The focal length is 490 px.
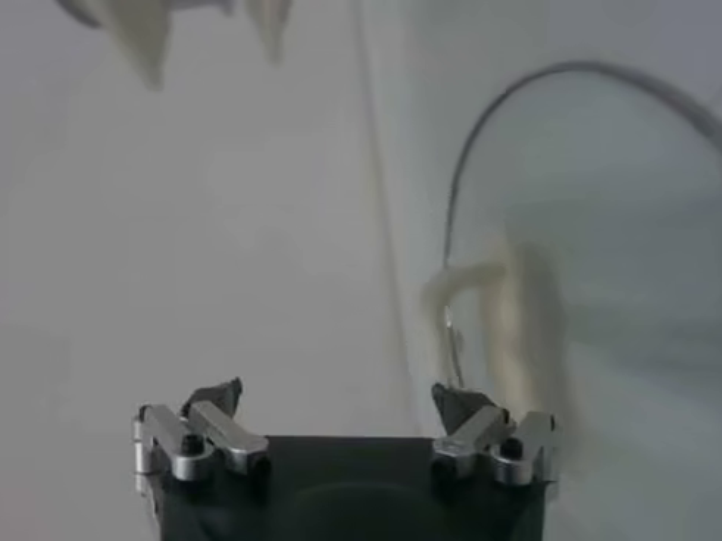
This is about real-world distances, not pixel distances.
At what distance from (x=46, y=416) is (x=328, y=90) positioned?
51.4 cm

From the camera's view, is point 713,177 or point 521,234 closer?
point 713,177

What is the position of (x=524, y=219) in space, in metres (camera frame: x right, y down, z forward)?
(0.088, -0.027, 0.270)

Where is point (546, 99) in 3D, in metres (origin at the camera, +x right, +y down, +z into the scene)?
(0.086, -0.080, 0.235)

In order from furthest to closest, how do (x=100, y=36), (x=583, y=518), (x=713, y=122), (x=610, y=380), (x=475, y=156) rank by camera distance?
1. (x=100, y=36)
2. (x=475, y=156)
3. (x=583, y=518)
4. (x=610, y=380)
5. (x=713, y=122)

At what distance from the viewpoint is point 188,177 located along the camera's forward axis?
54.8 cm

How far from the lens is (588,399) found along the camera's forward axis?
23.7 centimetres

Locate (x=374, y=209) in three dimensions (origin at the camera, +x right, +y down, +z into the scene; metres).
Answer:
(0.014, -0.072, 0.573)

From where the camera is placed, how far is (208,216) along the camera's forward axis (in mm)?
554

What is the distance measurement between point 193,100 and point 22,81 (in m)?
0.188

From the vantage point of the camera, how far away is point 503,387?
0.240 metres

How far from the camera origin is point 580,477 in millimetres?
254

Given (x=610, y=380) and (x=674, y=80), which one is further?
(x=610, y=380)

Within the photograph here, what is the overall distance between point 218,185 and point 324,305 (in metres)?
0.187

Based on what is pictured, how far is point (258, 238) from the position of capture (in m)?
0.563

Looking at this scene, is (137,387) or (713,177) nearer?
(713,177)

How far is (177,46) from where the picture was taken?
0.533 metres

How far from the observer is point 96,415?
1.828 ft

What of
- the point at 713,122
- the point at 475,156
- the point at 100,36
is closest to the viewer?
the point at 713,122

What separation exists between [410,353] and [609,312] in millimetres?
359

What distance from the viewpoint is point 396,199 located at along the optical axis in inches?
20.48

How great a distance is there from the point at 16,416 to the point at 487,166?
594 millimetres

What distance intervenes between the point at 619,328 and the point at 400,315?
0.373m
